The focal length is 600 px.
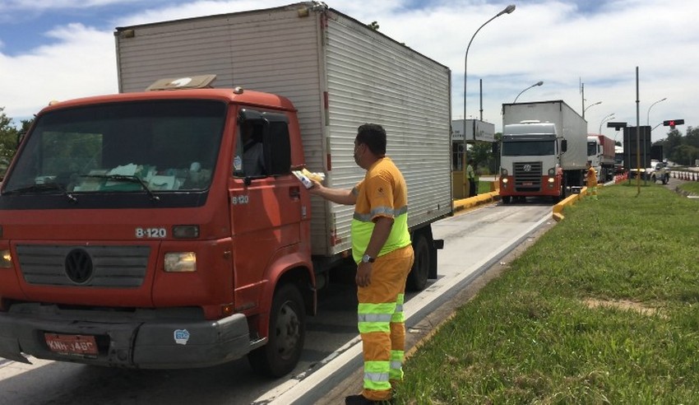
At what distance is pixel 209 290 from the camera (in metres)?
3.82

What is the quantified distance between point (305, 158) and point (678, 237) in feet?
25.7

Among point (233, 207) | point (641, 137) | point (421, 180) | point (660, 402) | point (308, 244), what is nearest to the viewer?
point (660, 402)

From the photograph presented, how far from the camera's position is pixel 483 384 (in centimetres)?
388

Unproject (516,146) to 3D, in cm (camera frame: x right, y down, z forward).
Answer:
(666, -225, 2383)

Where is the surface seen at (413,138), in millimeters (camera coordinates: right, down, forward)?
(829, -829, 7750)

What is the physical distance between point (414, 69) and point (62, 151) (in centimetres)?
474

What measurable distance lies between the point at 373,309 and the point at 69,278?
204 cm

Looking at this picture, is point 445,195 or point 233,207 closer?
point 233,207

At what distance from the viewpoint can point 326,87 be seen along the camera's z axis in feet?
17.3

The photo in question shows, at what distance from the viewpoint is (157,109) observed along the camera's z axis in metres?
4.35

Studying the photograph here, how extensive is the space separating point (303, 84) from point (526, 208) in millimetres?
18348

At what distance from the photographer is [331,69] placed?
17.7 feet

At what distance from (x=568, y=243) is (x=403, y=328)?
257 inches

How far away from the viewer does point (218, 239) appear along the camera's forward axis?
3.88m

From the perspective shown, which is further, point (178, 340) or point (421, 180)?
point (421, 180)

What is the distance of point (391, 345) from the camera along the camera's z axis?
4.04m

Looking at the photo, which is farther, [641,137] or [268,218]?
[641,137]

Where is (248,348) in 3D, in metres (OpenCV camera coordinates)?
(-0.69, 1.01, 4.11)

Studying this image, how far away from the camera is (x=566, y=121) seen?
25.4 meters

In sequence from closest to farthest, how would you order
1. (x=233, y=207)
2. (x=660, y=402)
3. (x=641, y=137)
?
(x=660, y=402)
(x=233, y=207)
(x=641, y=137)

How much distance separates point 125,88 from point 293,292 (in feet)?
9.44

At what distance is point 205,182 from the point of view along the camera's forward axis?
4004 millimetres
